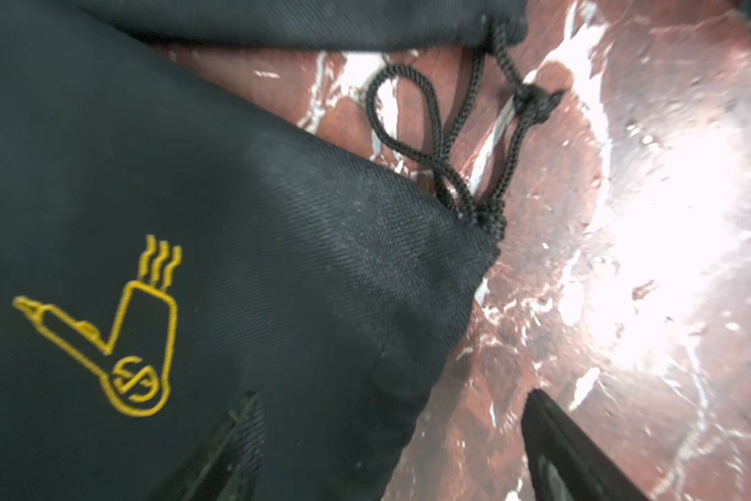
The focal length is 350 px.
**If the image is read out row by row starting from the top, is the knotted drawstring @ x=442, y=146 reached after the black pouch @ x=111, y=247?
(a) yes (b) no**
(b)

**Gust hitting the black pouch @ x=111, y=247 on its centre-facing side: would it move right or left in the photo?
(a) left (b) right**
(a)

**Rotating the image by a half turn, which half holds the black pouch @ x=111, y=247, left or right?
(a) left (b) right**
(b)

